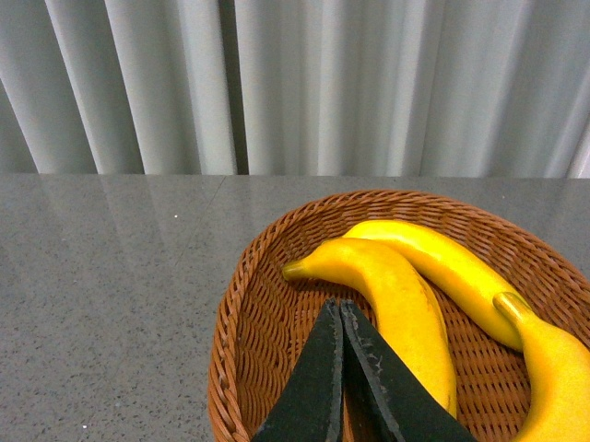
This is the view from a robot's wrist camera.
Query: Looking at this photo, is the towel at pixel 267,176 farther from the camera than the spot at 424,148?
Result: Not visible
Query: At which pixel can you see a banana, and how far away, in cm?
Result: 401,298, 22.9 centimetres
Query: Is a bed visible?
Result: No
